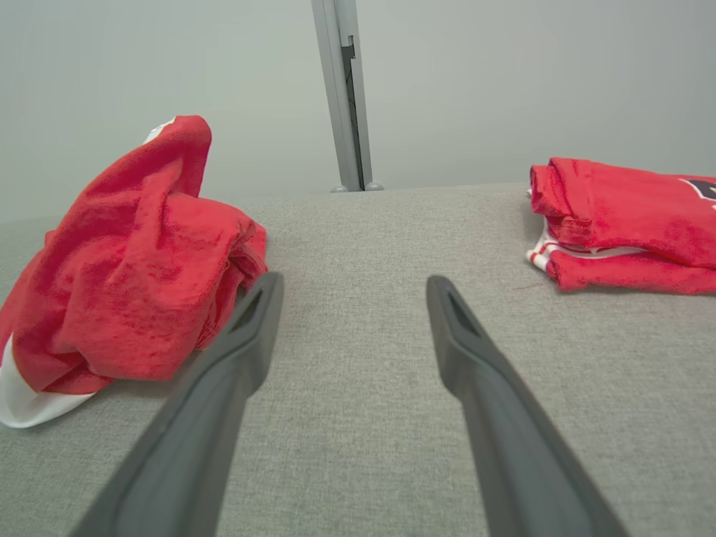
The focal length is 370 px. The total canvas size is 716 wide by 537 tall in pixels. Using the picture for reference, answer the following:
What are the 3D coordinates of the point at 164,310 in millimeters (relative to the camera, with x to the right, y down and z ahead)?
(-101, 22, 190)

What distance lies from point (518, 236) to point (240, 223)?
22.7 centimetres

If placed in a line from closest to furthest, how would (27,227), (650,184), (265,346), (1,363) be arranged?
(265,346) < (1,363) < (650,184) < (27,227)

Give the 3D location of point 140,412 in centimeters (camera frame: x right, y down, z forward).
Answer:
(-12.8, 8.5, 21.2)

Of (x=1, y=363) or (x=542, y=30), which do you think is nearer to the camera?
(x=1, y=363)

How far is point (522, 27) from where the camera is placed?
53.6 centimetres

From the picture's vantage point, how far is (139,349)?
19.5 cm

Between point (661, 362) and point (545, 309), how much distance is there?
0.220 ft

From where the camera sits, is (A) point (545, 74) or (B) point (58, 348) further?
(A) point (545, 74)

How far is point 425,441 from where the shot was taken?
0.595 feet

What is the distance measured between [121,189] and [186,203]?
4.1cm

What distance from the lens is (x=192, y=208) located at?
205mm

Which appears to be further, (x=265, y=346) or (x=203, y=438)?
(x=265, y=346)

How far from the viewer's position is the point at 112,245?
19.8 centimetres

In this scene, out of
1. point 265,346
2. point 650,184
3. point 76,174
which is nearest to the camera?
point 265,346

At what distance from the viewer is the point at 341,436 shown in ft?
0.617

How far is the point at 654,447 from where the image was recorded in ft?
0.546

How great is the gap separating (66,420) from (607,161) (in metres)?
0.802

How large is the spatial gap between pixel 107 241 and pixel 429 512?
21.3 cm

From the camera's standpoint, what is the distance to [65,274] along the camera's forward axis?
0.622 ft

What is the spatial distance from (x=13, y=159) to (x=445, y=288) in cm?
109.7

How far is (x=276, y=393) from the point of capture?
0.691 ft

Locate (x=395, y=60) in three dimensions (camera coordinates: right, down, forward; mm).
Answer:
(62, -342, 588)
